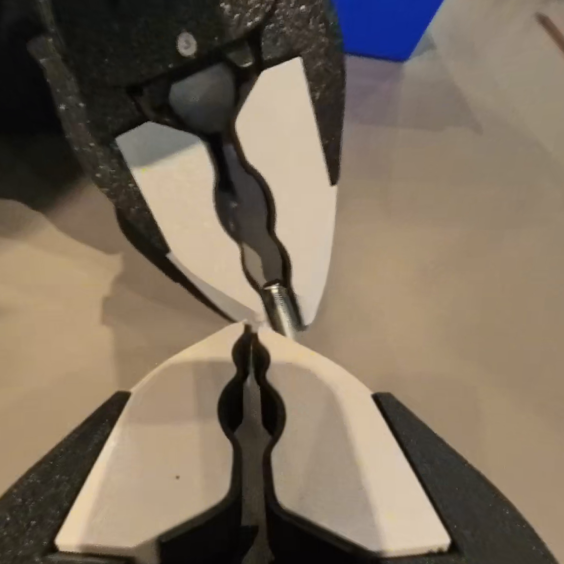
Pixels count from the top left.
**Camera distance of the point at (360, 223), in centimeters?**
24.5 cm

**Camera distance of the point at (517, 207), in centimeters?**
29.6 cm

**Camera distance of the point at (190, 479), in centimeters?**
6.7 cm

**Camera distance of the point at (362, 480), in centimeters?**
6.9 cm

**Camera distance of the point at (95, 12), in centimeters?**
13.1 cm

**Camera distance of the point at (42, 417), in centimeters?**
13.4 cm

